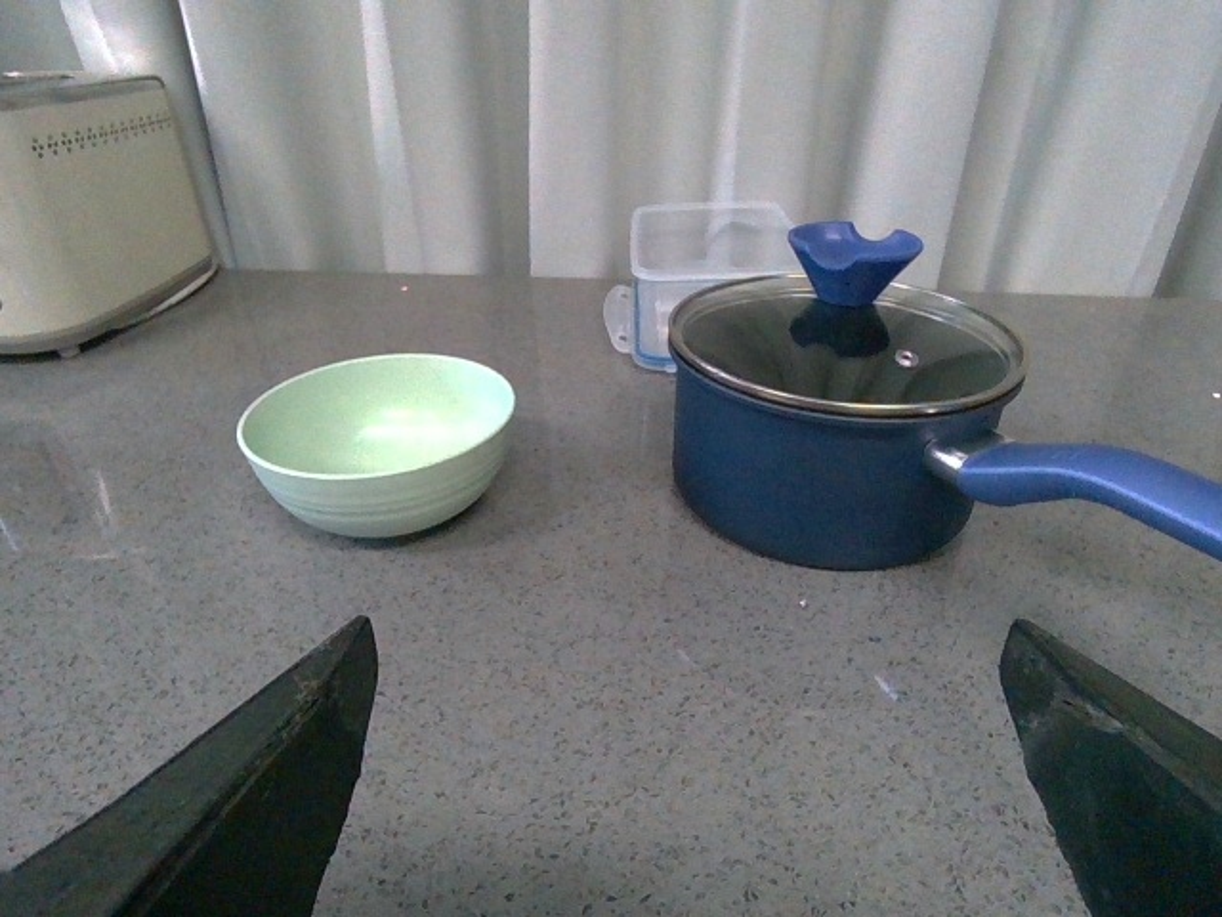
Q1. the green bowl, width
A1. approx. 4.9 inches

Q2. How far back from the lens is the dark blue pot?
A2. approx. 12.3 inches

